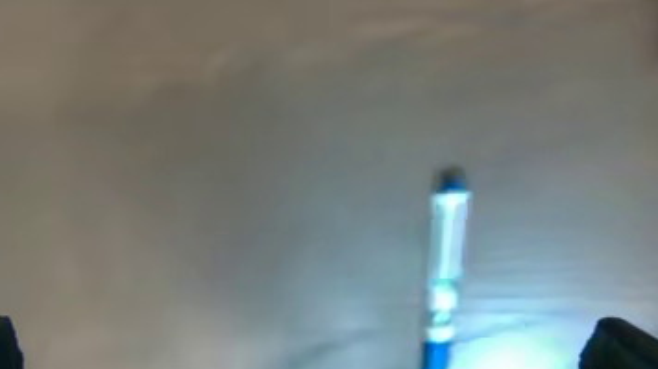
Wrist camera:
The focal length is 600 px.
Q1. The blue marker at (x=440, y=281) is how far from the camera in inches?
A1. roughly 15 inches

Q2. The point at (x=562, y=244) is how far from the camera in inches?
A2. roughly 15 inches

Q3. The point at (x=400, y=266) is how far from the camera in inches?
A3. roughly 16 inches

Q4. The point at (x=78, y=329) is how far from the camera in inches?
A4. roughly 17 inches

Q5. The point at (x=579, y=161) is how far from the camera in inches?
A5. roughly 15 inches

